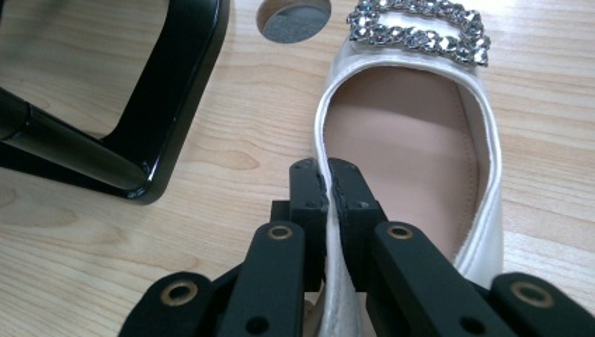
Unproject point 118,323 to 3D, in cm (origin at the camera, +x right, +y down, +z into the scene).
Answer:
(-8.9, 7.8, 15.2)

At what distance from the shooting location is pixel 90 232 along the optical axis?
6.78 inches

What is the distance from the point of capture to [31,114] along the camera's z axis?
106 mm

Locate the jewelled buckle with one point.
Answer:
[418,32]

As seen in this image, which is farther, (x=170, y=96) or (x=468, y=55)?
(x=170, y=96)

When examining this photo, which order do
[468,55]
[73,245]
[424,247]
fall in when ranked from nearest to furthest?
[424,247] → [468,55] → [73,245]

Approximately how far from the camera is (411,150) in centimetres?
14.5

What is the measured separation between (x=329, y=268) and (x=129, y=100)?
0.541 feet

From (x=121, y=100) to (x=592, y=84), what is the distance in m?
0.266

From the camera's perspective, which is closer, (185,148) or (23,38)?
(185,148)

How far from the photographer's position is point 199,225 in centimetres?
16.1

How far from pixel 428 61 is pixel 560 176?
0.085m

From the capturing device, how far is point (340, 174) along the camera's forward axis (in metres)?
0.098

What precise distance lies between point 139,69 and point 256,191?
0.413ft

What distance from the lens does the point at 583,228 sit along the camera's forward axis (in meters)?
0.128

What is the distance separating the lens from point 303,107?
0.173 metres

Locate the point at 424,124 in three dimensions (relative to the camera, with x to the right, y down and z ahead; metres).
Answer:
(0.061, -0.021, 0.146)

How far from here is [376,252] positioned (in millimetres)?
71

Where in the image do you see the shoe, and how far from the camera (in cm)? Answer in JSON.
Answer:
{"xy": [414, 141], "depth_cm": 14.6}
